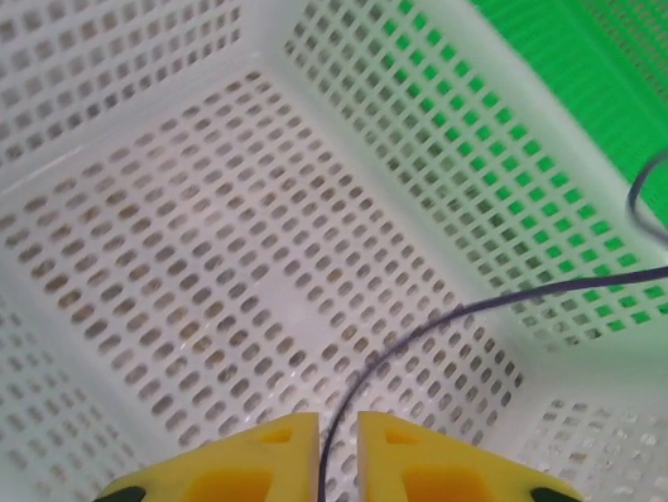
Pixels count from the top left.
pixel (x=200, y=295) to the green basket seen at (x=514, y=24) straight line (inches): 13.0
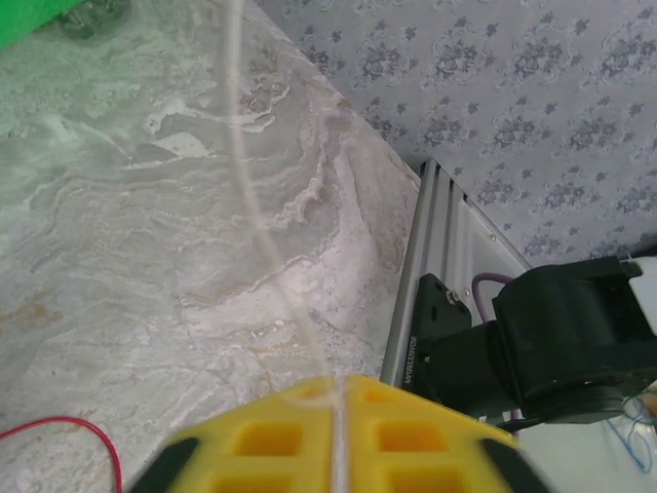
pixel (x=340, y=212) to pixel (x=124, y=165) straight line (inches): 6.8
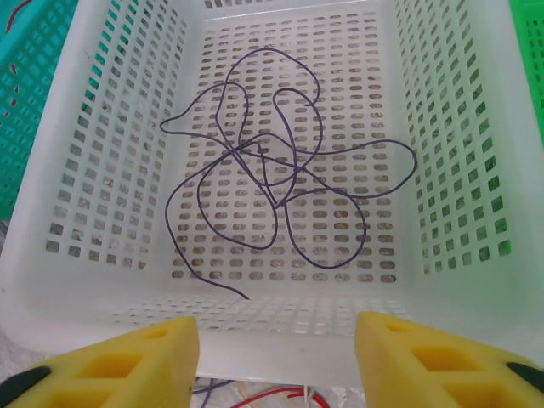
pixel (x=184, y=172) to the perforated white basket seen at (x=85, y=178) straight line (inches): 3.5
